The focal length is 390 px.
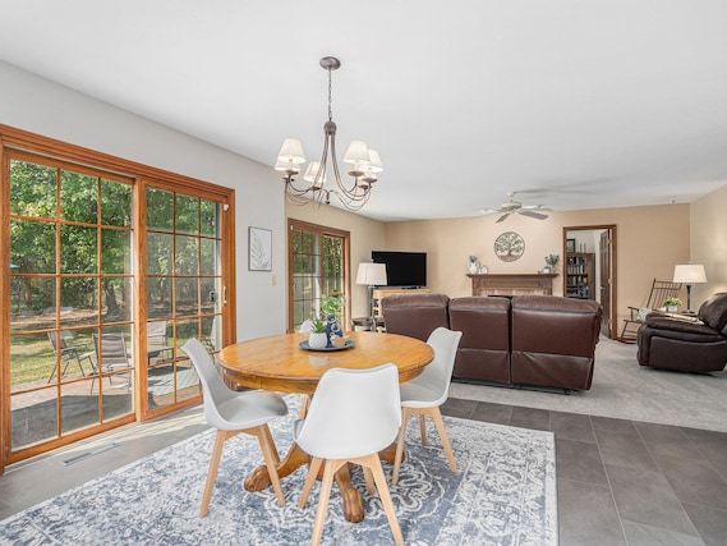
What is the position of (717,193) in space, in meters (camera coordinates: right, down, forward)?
(5.14, -1.15, 5.61)

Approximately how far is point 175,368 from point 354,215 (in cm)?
480

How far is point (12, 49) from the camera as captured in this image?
2276mm

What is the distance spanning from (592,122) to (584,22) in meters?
1.54

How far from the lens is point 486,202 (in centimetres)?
681

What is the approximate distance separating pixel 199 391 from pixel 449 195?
14.6ft

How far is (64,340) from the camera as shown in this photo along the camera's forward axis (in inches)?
111

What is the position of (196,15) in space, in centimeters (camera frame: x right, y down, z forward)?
(-83, -127, 196)

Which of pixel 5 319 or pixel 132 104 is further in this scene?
pixel 132 104

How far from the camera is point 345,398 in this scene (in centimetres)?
157

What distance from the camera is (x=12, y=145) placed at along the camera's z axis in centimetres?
247

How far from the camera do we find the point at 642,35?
2.08 meters

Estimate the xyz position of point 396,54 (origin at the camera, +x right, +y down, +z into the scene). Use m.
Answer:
(0.19, -1.27, 2.28)

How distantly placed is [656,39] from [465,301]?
2639 mm

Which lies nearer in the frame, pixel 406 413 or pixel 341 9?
pixel 341 9

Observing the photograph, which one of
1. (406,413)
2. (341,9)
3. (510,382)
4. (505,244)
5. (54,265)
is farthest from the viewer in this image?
(505,244)

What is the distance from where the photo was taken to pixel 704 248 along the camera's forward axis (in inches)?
238

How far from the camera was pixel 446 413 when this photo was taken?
337cm

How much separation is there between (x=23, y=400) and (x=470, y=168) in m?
4.62

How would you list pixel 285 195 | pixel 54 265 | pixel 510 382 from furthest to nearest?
pixel 285 195 → pixel 510 382 → pixel 54 265

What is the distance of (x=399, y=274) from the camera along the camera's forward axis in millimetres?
8253

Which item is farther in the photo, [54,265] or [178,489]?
[54,265]

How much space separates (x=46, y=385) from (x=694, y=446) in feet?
14.7
